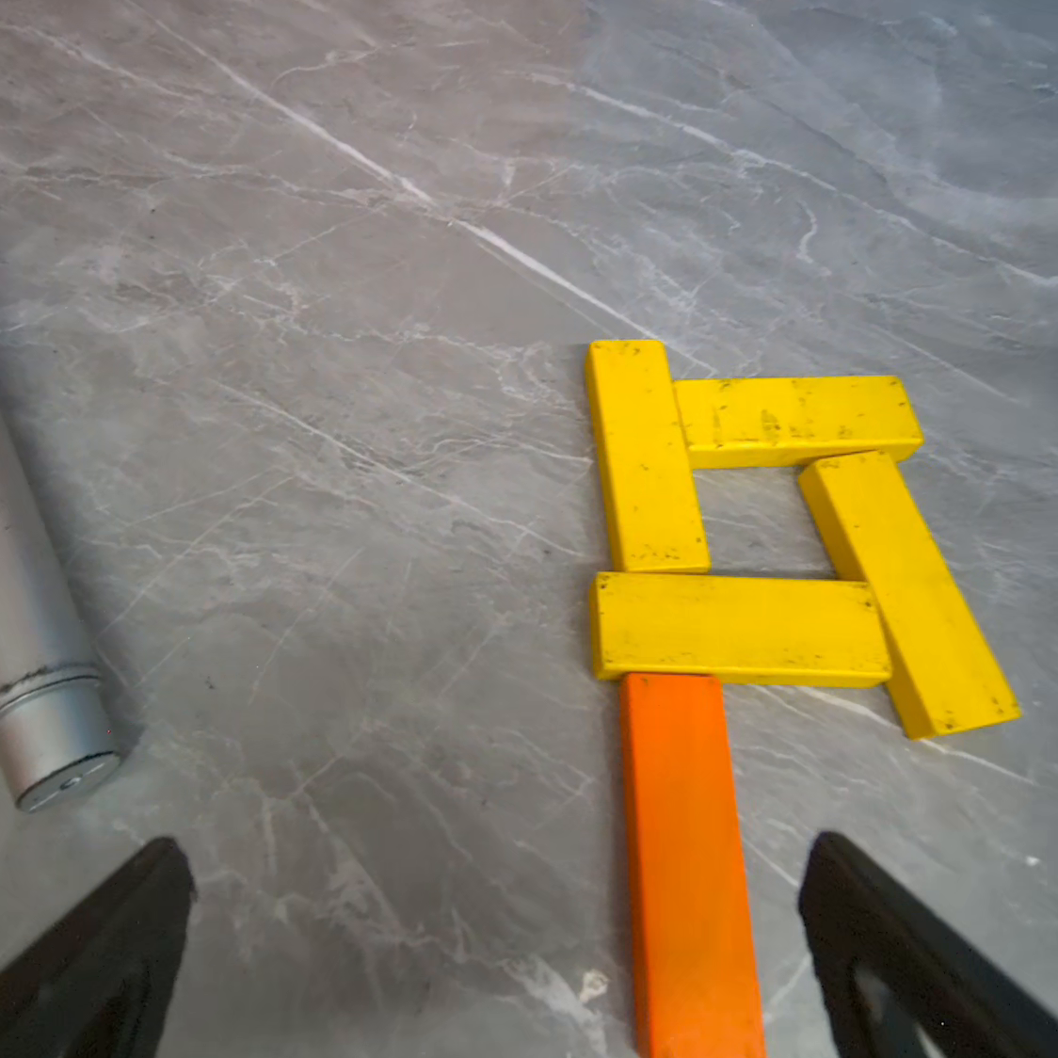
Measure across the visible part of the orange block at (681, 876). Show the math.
True size: about 3.2 cm
Endpoints: (628, 881), (746, 870)
Size in pixels = sqrt((746 - 628)^2 + (881 - 870)^2) = 119 px
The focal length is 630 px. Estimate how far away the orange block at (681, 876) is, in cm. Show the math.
Distance from the camera = focal length * true size / size in pixels = 630 * 3.2 / 119 = 16.9 cm
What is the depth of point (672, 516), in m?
0.214
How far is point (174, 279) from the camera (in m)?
0.267
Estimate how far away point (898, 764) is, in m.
0.197
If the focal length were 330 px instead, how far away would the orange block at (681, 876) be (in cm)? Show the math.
Distance from the camera = focal length * true size / size in pixels = 330 * 3.2 / 119 = 8.9 cm
